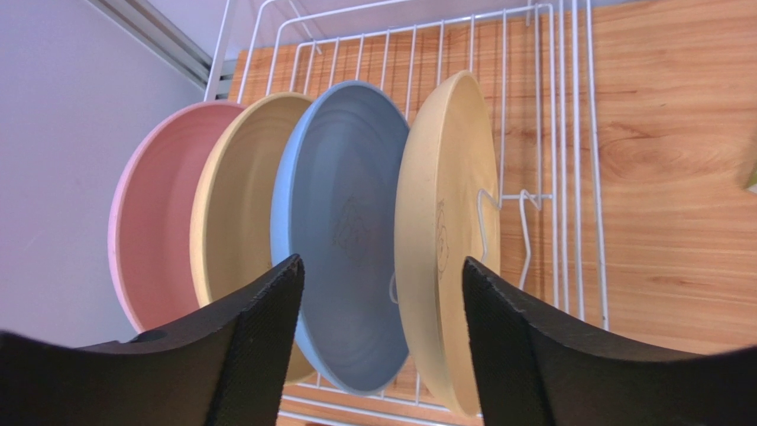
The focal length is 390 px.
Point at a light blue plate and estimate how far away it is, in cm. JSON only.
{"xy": [335, 190], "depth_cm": 24.5}
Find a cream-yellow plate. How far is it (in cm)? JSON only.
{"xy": [434, 308], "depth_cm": 15.3}
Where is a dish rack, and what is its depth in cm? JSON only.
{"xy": [550, 120], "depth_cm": 35.2}
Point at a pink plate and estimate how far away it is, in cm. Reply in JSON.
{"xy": [154, 199], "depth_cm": 22.8}
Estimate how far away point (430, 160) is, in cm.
15.5
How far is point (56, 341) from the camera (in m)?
0.379
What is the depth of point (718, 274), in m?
0.283
